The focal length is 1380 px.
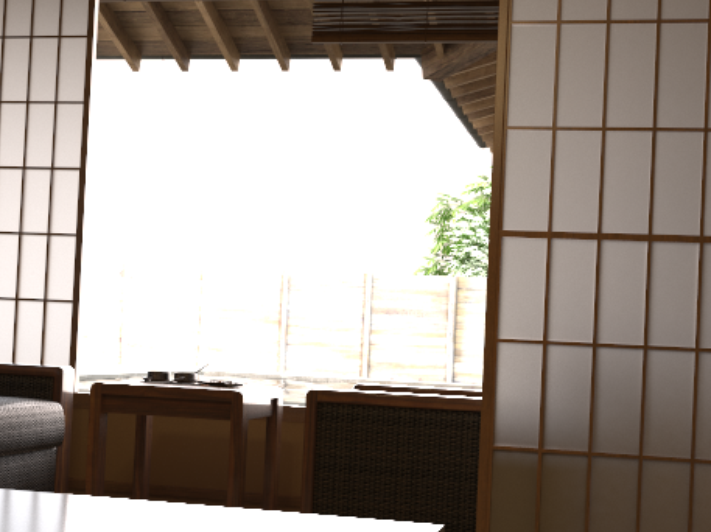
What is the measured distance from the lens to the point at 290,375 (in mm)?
11210

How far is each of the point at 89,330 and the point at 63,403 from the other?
716 cm

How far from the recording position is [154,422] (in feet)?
18.8

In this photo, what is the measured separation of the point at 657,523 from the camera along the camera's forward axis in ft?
22.4

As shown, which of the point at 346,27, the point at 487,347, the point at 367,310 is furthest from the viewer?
the point at 367,310

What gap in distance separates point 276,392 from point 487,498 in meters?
1.31

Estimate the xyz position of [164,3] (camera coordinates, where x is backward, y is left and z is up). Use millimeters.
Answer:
(-7159, 997, 1363)

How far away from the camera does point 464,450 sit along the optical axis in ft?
13.6

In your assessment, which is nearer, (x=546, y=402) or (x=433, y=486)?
(x=433, y=486)

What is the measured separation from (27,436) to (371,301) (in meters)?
7.09

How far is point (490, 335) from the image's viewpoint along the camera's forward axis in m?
3.83

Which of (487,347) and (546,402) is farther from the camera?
(546,402)

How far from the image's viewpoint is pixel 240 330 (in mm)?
11999

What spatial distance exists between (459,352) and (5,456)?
283 inches

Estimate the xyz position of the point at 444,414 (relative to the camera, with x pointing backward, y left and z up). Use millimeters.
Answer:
(-4179, -266, -449)

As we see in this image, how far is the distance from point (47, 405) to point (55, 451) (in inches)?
9.0

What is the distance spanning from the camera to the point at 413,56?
7469 millimetres

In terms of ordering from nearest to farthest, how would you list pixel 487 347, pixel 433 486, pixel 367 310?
1. pixel 487 347
2. pixel 433 486
3. pixel 367 310

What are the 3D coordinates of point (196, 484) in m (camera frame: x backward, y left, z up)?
(-5.69, 0.66, -0.91)

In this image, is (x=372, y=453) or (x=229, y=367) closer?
(x=372, y=453)

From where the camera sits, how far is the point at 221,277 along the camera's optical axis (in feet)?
39.6

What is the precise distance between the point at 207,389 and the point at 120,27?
341cm

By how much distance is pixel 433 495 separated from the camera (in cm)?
417
